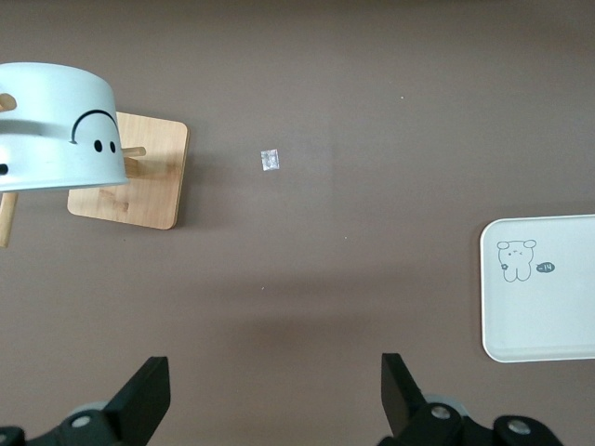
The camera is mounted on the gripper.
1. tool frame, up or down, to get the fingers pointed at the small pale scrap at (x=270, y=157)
In the gripper's frame, the vertical direction toward the small pale scrap at (x=270, y=157) is up.
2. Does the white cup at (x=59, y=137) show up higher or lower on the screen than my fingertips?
In the photo, the white cup at (x=59, y=137) appears higher than the fingertips.
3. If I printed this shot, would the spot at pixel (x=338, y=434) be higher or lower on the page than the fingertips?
In the shot, the spot at pixel (x=338, y=434) appears lower than the fingertips.
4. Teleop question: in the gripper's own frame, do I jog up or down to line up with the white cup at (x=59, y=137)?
For pointing at the white cup at (x=59, y=137), the required vertical shift in gripper coordinates is up.
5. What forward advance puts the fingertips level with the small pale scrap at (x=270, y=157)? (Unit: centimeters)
38.7 centimeters ahead.
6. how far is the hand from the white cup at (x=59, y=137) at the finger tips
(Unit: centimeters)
About 22.7 centimeters from the white cup at (x=59, y=137).
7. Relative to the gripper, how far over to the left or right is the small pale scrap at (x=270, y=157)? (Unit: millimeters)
36 millimeters to the left to line up with the small pale scrap at (x=270, y=157).
